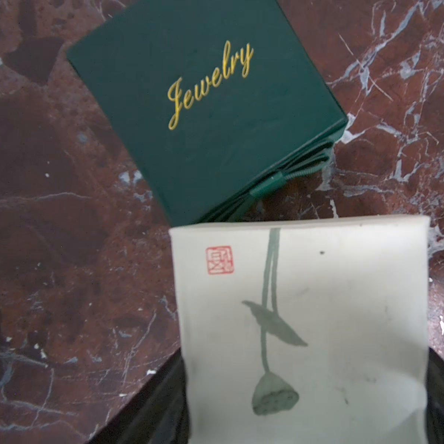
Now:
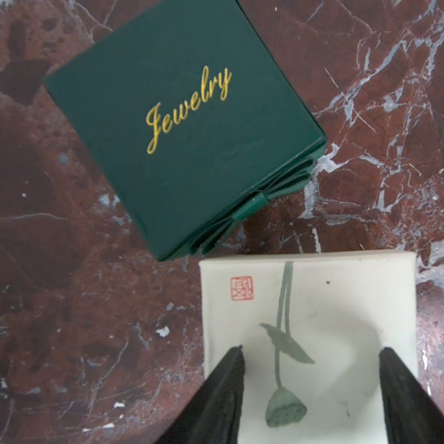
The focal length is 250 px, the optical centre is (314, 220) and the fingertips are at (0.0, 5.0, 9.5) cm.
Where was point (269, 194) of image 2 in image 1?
[288, 173]
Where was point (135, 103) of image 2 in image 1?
[156, 78]
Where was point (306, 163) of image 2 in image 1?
[325, 146]
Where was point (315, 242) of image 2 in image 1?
[333, 213]
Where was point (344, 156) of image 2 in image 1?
[360, 126]
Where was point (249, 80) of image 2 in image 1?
[271, 57]
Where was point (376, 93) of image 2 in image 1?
[392, 59]
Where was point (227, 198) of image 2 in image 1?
[246, 176]
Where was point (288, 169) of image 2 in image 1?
[307, 150]
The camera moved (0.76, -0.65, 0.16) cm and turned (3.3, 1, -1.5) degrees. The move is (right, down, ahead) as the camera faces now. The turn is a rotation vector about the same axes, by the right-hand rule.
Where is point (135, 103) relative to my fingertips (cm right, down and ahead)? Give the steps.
In image 1: (156, 78)
Lens distortion: small
With the camera's turn undone = (156, 78) rotated by (-3.3, -1, 1.5) degrees = (158, 91)
Parallax in x = 158 − 135 = 23 px
Pixels from centre = 158 − 314 = -156 px
Depth = (focal length × move right − pixels from centre × move ahead) ÷ parallax = (250 × 0.76 − (-156) × 0.16) ÷ 23 = (190 − (-24.96)) ÷ 23 = 214.96 ÷ 23 = 9.3 cm
Right of the camera ≈ -6.7 cm
Down from the camera ≈ -4.1 cm
From the fingertips = (right, down, depth) − fingertips = (-6.7, -4.1, 9.3) − (0.0, 5.0, 9.5) = (-6.7, -9.1, -0.2) cm
If I closed now, would that point be between the fingertips? no
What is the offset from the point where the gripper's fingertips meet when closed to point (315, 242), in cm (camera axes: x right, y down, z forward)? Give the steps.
In image 1: (333, 213)
Lens distortion: small
With the camera's turn undone = (333, 213) rotated by (-3.3, -1, 1.5) degrees = (329, 228)
Parallax in x = 329 − 315 = 14 px
Pixels from centre = 329 − 314 = 15 px
Depth = (focal length × move right − pixels from centre × move ahead) ÷ parallax = (250 × 0.76 − 15 × 0.16) ÷ 14 = (190 − 2.4) ÷ 14 = 187.6 ÷ 14 = 13.4 cm
Right of the camera = (x − centre x) × depth ÷ focal length = (315 − 314) × 13.4 ÷ 250 = 0.1 cm
Down from the camera = (y − centre y) × depth ÷ focal length = (242 − 220) × 13.4 ÷ 250 = 1.2 cm
From the fingertips = (right, down, depth) − fingertips = (0.1, 1.2, 13.4) − (0.0, 5.0, 9.5) = (0.1, -3.8, 3.9) cm
If I closed now, would that point be between the fingertips? no
